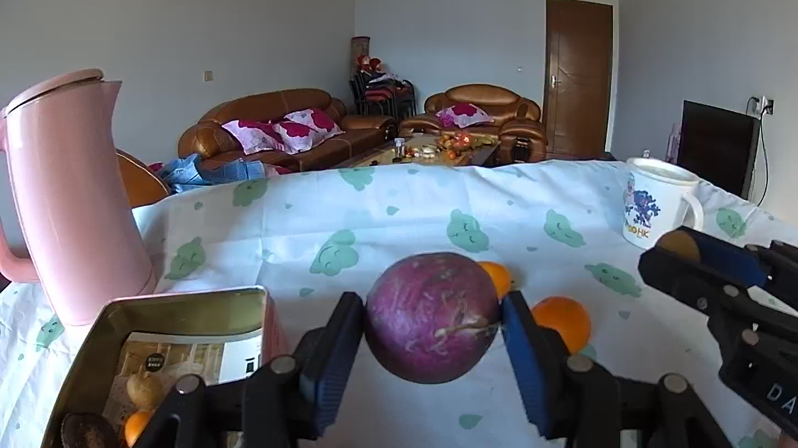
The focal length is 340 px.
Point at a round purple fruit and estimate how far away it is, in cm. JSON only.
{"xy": [433, 317], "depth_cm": 9.8}
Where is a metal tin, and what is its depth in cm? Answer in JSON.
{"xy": [182, 305], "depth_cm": 19.0}
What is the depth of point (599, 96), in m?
3.72
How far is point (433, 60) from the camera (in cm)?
407.3
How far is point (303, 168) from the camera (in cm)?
221.5
